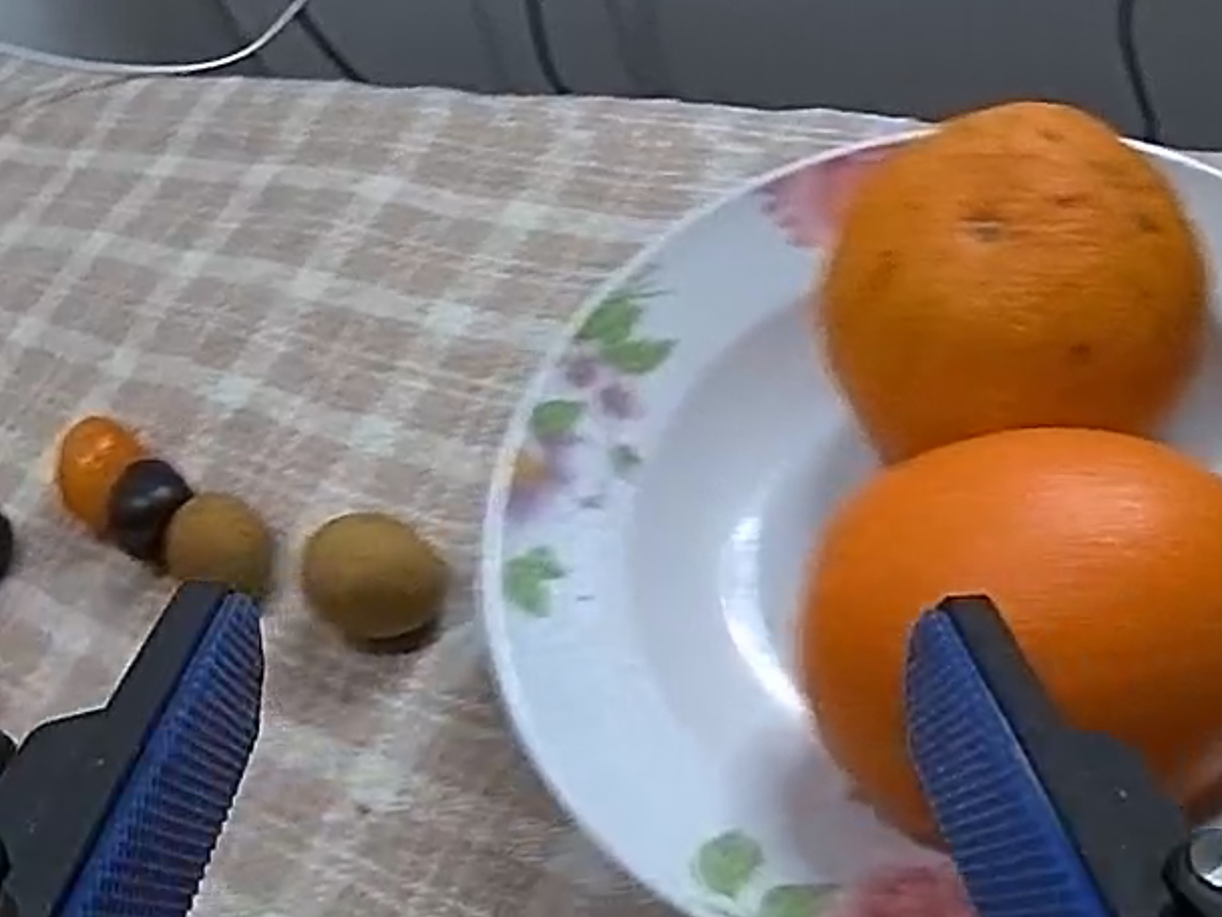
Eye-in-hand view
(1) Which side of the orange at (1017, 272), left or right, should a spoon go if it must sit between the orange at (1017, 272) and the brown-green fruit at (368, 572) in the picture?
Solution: left
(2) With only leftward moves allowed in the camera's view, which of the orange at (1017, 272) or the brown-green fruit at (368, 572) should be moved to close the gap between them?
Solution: the orange
